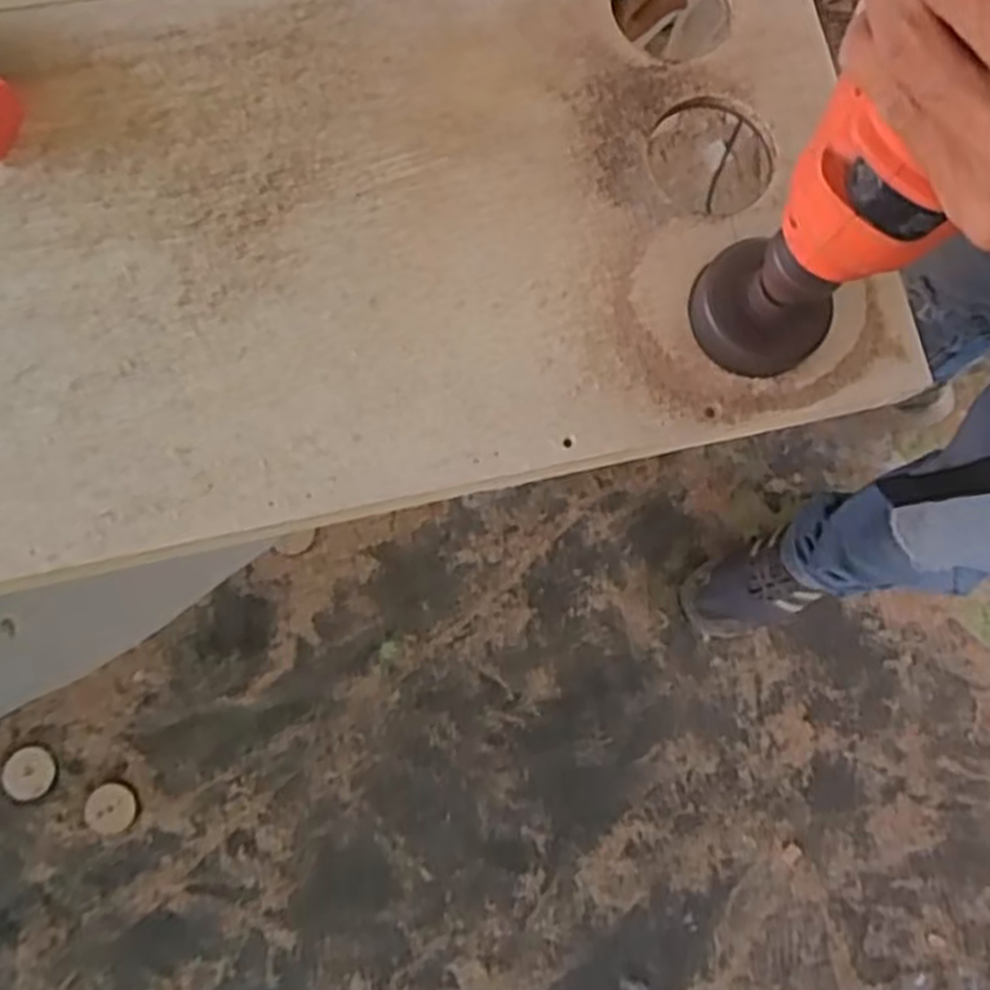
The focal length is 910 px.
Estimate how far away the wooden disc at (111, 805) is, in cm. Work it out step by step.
Edge pixels: (83, 809), (139, 809)
Physical size ≈ 6.6 cm
Apparent size = 139 − 83 = 56 px
Depth = focal length × physical size ÷ apparent size = 910 × 6.6 ÷ 56 = 107.2 cm
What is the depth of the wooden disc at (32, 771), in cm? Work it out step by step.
Edge pixels: (27, 745), (27, 803)
Physical size ≈ 6.8 cm
Apparent size = 803 − 745 = 58 px
Depth = focal length × physical size ÷ apparent size = 910 × 6.8 ÷ 58 = 106.7 cm
